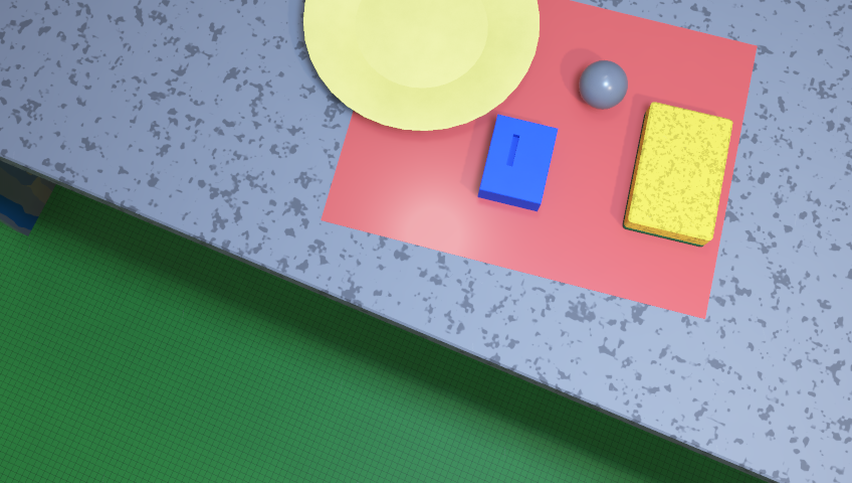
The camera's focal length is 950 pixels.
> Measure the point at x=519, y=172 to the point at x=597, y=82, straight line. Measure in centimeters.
10.3 centimeters
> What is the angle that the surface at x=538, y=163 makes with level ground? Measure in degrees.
0°
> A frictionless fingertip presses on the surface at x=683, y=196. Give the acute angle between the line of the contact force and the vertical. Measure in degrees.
0°
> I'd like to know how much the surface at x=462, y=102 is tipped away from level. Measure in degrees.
15°
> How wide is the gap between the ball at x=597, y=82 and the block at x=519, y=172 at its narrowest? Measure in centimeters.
3.8 centimeters
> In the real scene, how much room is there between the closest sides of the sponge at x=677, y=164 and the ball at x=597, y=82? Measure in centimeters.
2.3 centimeters
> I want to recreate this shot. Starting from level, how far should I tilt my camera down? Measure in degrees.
76°
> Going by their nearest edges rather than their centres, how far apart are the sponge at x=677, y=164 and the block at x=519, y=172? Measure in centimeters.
7.4 centimeters
